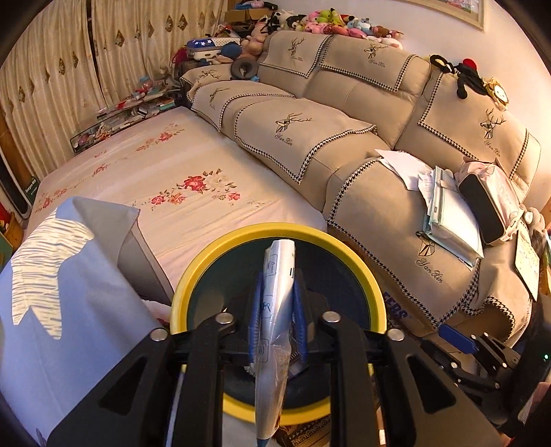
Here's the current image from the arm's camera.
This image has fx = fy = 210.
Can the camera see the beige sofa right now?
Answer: yes
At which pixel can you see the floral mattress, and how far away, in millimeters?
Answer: x=193, y=193, 979 mm
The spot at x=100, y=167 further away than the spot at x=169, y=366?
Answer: yes
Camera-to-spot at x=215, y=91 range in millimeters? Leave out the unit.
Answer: 1245
